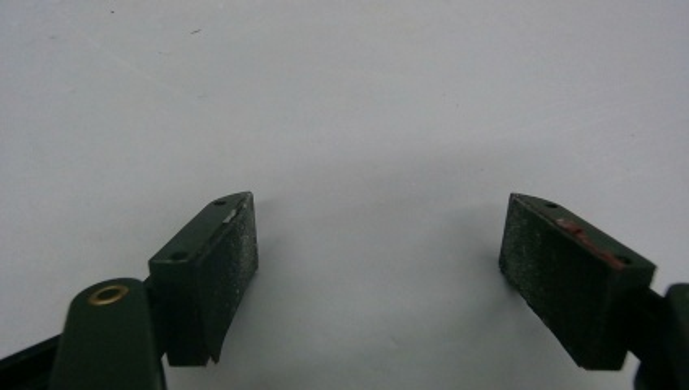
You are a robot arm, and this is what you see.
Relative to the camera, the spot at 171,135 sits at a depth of 134 mm.
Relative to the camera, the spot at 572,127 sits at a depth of 132 mm.
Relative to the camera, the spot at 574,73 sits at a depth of 146 mm.
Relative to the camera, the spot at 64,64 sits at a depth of 154 mm.
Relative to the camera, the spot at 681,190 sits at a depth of 118 mm.
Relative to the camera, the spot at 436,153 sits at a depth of 128 mm.
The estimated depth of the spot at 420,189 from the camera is 121 mm.
